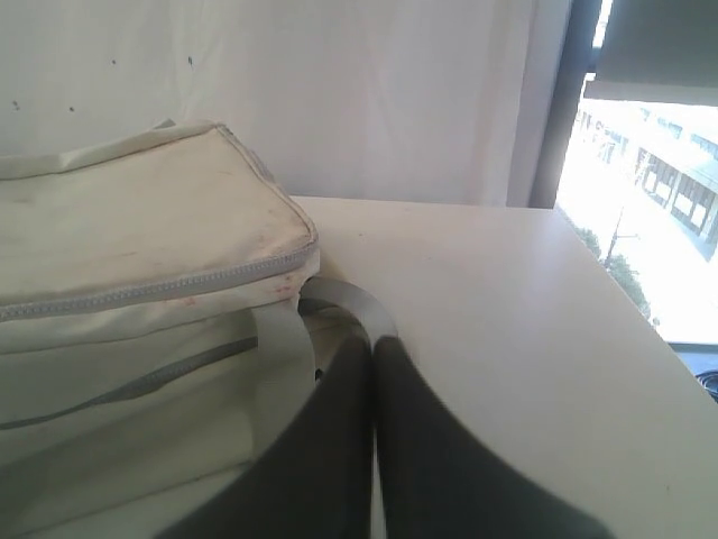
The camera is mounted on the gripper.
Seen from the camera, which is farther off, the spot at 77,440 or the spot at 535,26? spot at 535,26
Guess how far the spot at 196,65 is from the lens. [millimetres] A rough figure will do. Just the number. 739
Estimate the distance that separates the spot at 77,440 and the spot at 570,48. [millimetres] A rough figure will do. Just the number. 758
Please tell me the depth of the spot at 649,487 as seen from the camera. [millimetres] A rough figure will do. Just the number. 359
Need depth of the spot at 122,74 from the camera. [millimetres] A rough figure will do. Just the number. 744
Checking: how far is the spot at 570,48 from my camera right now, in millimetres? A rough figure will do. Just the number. 780
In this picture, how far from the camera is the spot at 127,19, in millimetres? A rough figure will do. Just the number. 713
